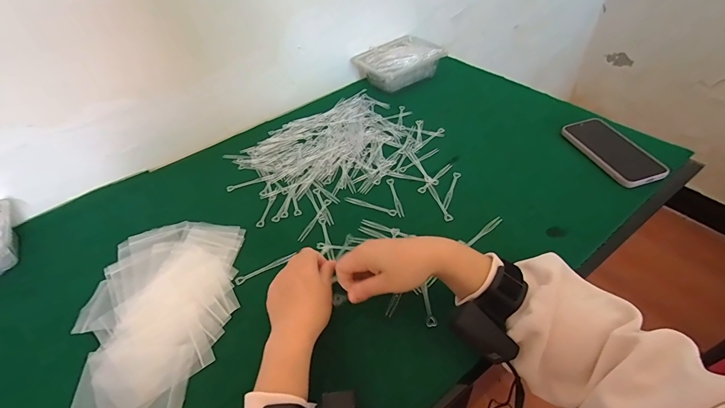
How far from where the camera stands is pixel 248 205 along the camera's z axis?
0.58m

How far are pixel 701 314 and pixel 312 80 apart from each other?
53.64 inches

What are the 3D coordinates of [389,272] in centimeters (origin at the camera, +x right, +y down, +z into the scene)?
(2.9, 7.3, 38.5)

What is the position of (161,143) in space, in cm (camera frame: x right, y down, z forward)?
(-36.6, -11.0, 67.1)

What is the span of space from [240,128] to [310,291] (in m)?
0.46

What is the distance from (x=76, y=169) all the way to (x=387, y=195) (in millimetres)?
528

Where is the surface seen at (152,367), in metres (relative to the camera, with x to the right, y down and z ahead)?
(-0.232, 0.181, 0.407)

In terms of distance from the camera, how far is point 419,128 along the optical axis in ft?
2.23

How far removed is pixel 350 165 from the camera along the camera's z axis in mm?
627

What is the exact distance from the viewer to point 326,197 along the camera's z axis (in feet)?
1.91

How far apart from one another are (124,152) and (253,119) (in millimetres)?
231

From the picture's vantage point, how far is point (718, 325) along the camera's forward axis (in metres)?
1.08

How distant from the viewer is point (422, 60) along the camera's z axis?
753mm

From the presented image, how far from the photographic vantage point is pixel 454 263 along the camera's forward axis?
373mm

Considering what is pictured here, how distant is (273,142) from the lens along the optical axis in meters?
0.69

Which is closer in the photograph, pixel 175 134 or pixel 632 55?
pixel 175 134

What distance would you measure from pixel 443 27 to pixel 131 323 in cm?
86.9

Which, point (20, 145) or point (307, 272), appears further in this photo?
point (20, 145)

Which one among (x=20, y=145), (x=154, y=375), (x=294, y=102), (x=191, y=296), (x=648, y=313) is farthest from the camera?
(x=648, y=313)

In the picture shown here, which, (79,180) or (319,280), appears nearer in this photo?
(319,280)

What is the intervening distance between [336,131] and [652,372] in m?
0.56

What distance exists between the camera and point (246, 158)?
0.67m

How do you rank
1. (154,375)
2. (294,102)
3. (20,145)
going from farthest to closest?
(294,102)
(20,145)
(154,375)
